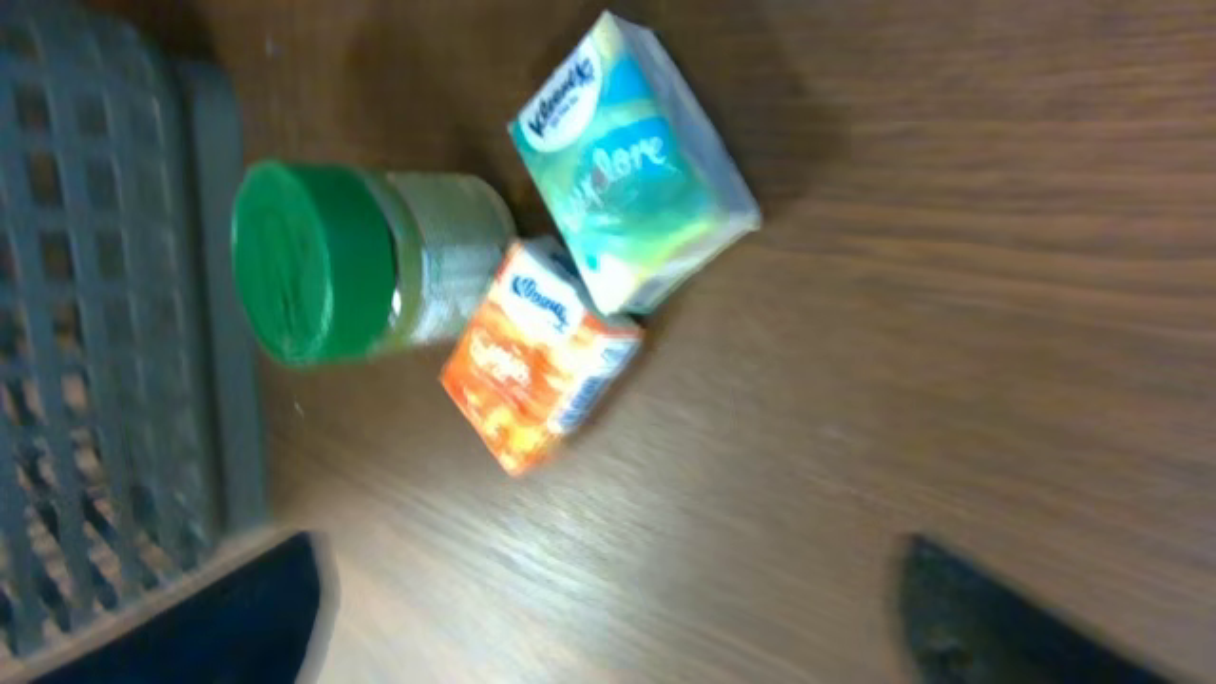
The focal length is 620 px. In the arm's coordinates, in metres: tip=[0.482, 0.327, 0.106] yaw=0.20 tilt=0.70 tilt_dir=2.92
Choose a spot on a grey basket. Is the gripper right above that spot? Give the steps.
Grey basket: at (128, 449)
Where the gripper would land: (832, 410)
Gap right in the image: about -0.373 m
Gap up in the image: about -0.072 m
Image right, in the arm's axes = (cos(yaw), sin(yaw)) = (cos(0.20), sin(0.20)) = (0.980, 0.199)
Image up, in the arm's axes = (-sin(yaw), cos(yaw)) = (-0.199, 0.980)
Move = gap right * image right + gap up * image up = -0.373 * (0.980, 0.199) + (-0.072) * (-0.199, 0.980) = (-0.351, -0.145) m
Target = tip + move = (0.482, 0.327) + (-0.351, -0.145) = (0.131, 0.182) m
Distance to move = sqrt((-0.351)^2 + (-0.145)^2) = 0.380 m
Lined up (within 0.02 m)? 0.380 >= 0.02, so no
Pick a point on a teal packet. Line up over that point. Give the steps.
Teal packet: at (618, 143)
Where the gripper would land: (832, 410)
Gap right in the image: about -0.055 m
Gap up in the image: about 0.076 m
Image right, in the arm's axes = (cos(yaw), sin(yaw)) = (cos(0.20), sin(0.20)) = (0.980, 0.199)
Image up, in the arm's axes = (-sin(yaw), cos(yaw)) = (-0.199, 0.980)
Move = gap right * image right + gap up * image up = -0.055 * (0.980, 0.199) + 0.076 * (-0.199, 0.980) = (-0.069, 0.064) m
Target = tip + move = (0.482, 0.327) + (-0.069, 0.064) = (0.413, 0.391) m
Distance to move = sqrt((-0.069)^2 + 0.064^2) = 0.094 m
Lined up already (within 0.02 m)? 0.094 >= 0.02, so no
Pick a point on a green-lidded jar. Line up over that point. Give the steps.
Green-lidded jar: at (369, 247)
Where the gripper would land: (832, 410)
Gap right in the image: about -0.121 m
Gap up in the image: about 0.046 m
Image right, in the arm's axes = (cos(yaw), sin(yaw)) = (cos(0.20), sin(0.20)) = (0.980, 0.199)
Image up, in the arm's axes = (-sin(yaw), cos(yaw)) = (-0.199, 0.980)
Move = gap right * image right + gap up * image up = -0.121 * (0.980, 0.199) + 0.046 * (-0.199, 0.980) = (-0.128, 0.021) m
Target = tip + move = (0.482, 0.327) + (-0.128, 0.021) = (0.354, 0.348) m
Distance to move = sqrt((-0.128)^2 + 0.021^2) = 0.130 m
Lined up already (within 0.02 m)? 0.130 >= 0.02, so no
